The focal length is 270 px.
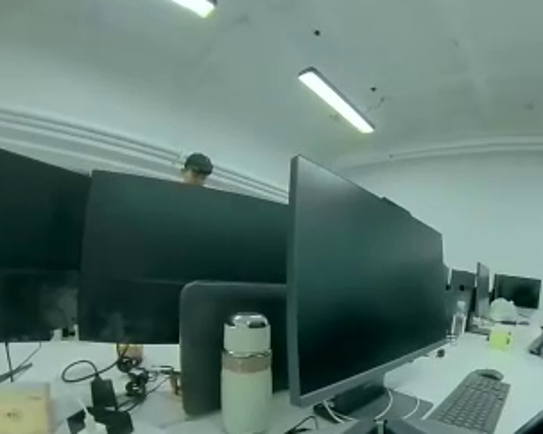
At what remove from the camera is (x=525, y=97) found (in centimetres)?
238.4

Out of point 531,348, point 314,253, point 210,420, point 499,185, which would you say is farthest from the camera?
point 499,185

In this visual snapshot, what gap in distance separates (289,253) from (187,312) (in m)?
0.232

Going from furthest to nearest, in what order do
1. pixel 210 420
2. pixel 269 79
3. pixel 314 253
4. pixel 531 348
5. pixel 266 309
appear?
pixel 269 79 > pixel 531 348 > pixel 266 309 > pixel 210 420 > pixel 314 253

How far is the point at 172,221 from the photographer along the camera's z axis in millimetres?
656

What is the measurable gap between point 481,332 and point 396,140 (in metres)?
3.546

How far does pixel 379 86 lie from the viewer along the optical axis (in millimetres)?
3305

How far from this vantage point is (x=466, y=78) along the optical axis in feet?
8.553

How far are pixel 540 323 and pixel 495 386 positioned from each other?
281.3 cm

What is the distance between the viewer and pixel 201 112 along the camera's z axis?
11.263 ft

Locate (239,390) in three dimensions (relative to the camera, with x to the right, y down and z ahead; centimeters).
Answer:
(-6.7, 26.1, 38.2)

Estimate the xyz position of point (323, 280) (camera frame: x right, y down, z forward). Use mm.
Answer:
(65, 82, 345)

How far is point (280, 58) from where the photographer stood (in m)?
3.222

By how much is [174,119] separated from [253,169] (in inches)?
44.95

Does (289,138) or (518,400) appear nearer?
(518,400)

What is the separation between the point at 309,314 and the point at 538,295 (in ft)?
10.966

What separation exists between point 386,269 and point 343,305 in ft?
0.451

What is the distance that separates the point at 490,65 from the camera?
229.9cm

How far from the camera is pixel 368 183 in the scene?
4.177 m

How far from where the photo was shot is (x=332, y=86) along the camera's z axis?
2798mm

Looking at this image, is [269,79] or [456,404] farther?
[269,79]

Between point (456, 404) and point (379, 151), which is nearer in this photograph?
point (456, 404)

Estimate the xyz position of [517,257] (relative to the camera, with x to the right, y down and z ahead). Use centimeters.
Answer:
(281.5, 32.6, 228.6)
